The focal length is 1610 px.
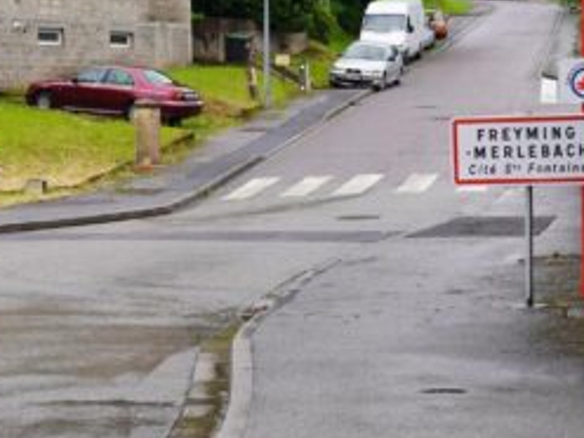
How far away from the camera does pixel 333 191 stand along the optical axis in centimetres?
3210

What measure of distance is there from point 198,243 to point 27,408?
1265 cm

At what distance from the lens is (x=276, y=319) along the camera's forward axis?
1452 cm

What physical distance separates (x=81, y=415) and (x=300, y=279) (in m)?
7.58

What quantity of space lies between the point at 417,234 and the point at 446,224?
55.1 inches

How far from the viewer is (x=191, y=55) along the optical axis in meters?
52.7

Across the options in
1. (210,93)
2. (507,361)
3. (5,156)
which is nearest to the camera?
(507,361)

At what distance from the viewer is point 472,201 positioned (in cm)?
2931

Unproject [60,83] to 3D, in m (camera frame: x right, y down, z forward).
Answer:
(-6.03, -3.51, 41.55)

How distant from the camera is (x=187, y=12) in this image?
166ft

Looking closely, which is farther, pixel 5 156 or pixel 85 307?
pixel 5 156

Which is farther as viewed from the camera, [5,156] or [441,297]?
[5,156]

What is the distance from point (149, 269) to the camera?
1998 cm

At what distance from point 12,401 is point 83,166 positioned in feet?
78.3

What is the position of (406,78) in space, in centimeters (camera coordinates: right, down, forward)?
(412, -506, 5795)

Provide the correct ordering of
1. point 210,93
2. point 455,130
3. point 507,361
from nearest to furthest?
point 507,361 < point 455,130 < point 210,93

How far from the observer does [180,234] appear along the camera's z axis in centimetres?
2515

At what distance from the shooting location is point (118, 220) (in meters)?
28.4

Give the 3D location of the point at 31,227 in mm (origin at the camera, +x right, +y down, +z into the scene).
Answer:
(-4402, 137, 27195)

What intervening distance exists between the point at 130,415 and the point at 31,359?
256 centimetres

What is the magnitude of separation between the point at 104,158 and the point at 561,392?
25610mm

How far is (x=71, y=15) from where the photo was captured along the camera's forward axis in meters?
45.3
